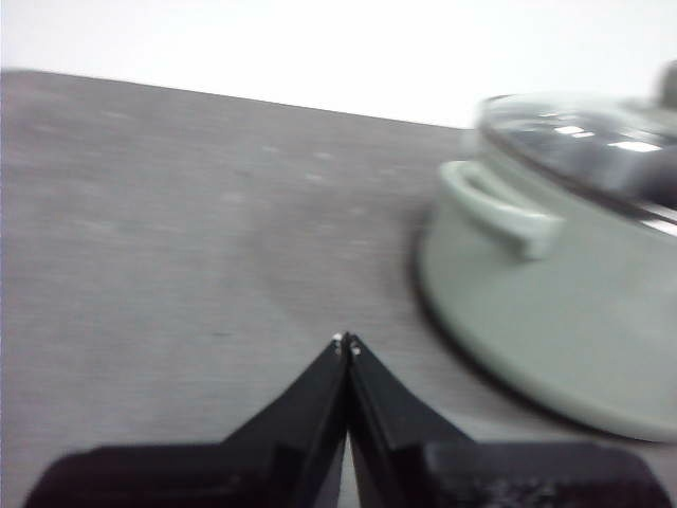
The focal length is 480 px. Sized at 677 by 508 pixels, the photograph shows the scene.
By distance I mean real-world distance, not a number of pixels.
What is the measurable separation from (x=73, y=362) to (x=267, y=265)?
0.150 metres

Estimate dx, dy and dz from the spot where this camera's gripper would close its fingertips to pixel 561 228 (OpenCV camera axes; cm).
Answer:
(10.7, -4.0, 10.6)

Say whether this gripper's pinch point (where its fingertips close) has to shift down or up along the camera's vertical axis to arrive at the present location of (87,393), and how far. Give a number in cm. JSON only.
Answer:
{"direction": "down", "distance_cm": 4.4}

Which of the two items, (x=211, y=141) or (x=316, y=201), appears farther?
(x=211, y=141)

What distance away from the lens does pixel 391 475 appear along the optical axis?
73 millimetres

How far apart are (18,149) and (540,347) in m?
0.481

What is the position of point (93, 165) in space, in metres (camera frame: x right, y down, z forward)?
(-0.239, -0.084, 0.456)

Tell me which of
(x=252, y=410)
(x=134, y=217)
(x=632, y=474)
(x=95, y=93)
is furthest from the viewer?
(x=95, y=93)

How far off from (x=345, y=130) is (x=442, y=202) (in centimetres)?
40.4

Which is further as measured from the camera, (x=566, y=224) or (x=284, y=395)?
(x=566, y=224)

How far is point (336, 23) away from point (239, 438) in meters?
0.718

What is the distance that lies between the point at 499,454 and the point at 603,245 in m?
0.204

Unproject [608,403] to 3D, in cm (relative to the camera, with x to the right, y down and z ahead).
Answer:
(13.9, 7.9, 25.6)

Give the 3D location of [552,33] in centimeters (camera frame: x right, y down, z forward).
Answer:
(31.7, -34.0, 74.2)

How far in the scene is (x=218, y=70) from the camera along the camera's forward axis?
0.708 metres

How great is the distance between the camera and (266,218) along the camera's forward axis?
1.430 feet

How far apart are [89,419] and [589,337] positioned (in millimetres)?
253

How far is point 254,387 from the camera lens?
0.889 ft

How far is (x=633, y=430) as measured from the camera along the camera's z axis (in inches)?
10.37

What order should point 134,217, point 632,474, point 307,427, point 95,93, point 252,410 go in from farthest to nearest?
point 95,93 > point 134,217 > point 252,410 > point 307,427 > point 632,474

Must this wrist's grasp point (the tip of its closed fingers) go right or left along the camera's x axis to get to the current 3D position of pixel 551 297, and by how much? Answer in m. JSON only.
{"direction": "right", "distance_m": 0.107}

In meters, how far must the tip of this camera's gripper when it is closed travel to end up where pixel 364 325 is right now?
0.204

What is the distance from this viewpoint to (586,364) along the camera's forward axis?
0.828 ft

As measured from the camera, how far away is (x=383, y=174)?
580 millimetres

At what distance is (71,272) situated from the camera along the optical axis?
0.323 m

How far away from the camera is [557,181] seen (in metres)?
0.240

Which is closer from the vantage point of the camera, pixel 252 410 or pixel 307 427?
pixel 307 427
